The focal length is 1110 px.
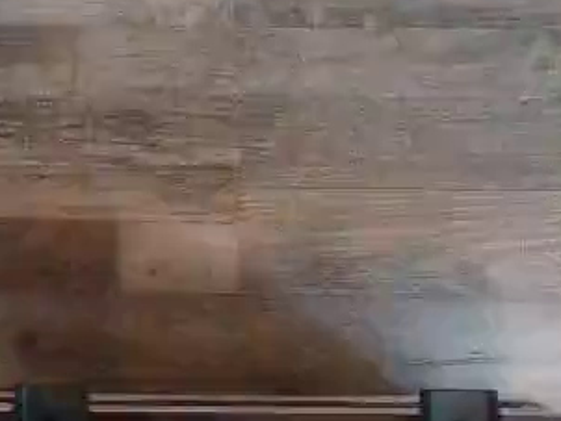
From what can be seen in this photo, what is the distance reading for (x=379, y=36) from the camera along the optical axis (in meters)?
1.013

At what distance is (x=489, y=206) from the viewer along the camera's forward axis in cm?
101.5

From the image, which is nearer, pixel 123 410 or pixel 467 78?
pixel 123 410

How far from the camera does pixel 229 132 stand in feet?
3.272

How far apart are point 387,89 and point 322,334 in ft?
0.738

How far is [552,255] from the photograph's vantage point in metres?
1.019

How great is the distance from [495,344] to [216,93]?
33.2 centimetres

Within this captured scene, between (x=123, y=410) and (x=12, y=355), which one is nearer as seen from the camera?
(x=123, y=410)

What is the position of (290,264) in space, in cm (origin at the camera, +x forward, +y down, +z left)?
(99.7, 4.8, -0.9)

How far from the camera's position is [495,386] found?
39.74 inches

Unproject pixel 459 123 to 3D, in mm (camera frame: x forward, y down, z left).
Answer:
(1016, -77, -158)

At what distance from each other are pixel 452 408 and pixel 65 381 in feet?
1.444

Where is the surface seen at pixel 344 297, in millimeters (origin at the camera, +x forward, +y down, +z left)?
(1000, 77, -57)

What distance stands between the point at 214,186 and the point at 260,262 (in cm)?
7.9

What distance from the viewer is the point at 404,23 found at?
101.5 centimetres

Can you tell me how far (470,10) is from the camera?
3.349ft

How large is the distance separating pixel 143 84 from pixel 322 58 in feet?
0.526

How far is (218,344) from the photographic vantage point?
3.243 feet

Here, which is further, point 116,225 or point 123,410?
point 116,225

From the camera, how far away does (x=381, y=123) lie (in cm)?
101.0

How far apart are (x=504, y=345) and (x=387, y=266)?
0.408 feet
